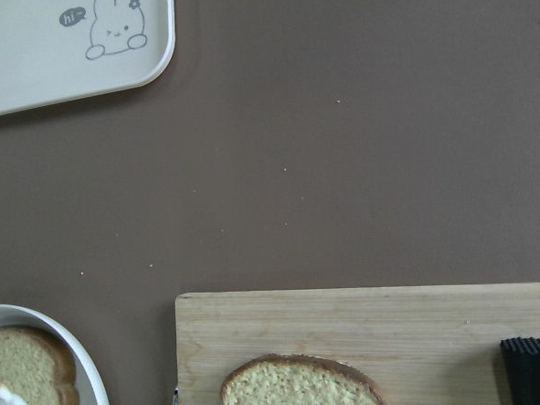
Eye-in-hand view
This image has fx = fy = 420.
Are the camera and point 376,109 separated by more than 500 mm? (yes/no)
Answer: No.
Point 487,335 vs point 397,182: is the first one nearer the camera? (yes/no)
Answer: Yes.
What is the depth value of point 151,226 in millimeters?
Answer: Somewhere near 324 mm.
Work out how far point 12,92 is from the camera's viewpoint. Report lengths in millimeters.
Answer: Maybe 382 mm.
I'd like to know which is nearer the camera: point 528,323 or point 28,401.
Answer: Point 528,323, I think.
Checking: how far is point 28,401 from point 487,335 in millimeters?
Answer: It comes to 323 mm.
